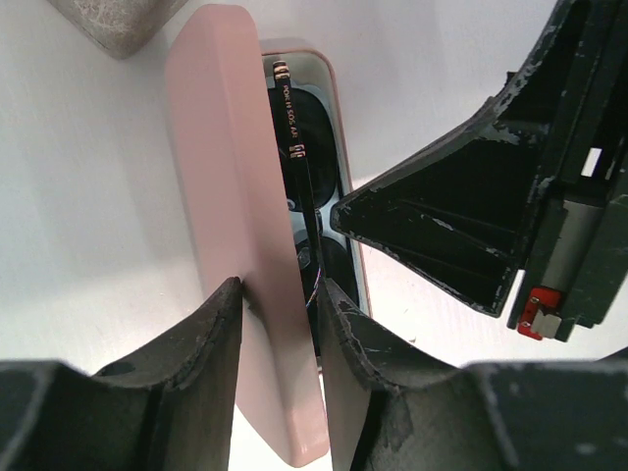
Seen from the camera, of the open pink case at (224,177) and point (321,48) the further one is point (321,48).
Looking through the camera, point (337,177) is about 22 cm away.
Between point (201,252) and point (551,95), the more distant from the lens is point (201,252).
